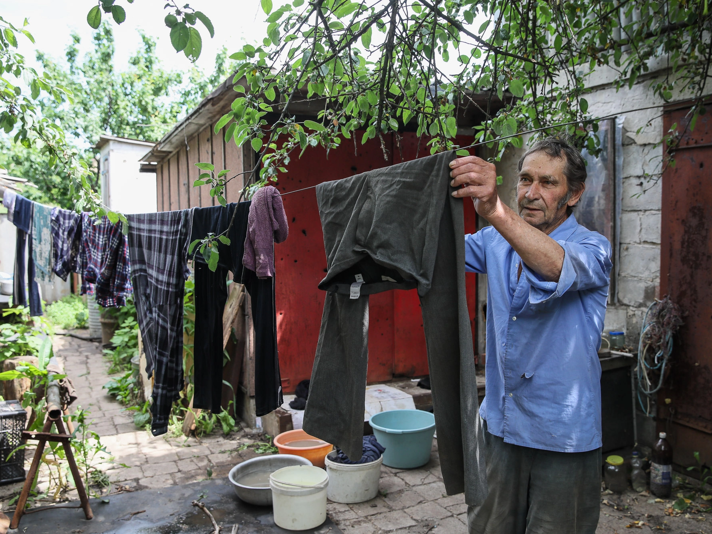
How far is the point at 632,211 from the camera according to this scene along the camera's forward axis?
14.5 ft

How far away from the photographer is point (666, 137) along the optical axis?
3.75 metres

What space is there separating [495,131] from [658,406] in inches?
111

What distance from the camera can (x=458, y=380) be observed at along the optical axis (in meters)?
1.70

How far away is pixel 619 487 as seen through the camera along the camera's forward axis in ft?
13.2

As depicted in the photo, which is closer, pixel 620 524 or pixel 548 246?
pixel 548 246

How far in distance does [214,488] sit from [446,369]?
3.23 m

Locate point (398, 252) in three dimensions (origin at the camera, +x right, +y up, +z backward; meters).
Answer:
(0.14, 0.05, -1.73)

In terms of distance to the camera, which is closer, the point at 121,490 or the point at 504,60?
the point at 504,60

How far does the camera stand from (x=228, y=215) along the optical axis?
2792mm

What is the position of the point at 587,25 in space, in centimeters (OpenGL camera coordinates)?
(157, 163, -359)

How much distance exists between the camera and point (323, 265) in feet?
18.3

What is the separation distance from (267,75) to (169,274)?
1.33 metres

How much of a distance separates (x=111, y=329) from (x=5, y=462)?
585cm

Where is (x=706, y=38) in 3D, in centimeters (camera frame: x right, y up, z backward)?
(256, 167, -386)

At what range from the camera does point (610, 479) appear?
403 centimetres

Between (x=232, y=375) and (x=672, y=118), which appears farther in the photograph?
(x=232, y=375)

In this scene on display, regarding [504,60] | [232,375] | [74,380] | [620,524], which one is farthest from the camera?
[74,380]

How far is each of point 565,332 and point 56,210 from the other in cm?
419

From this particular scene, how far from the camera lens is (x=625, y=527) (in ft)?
11.6

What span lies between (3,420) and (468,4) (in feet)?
15.0

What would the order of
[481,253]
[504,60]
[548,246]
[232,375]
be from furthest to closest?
[232,375] → [504,60] → [481,253] → [548,246]

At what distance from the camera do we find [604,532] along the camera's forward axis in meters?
3.47
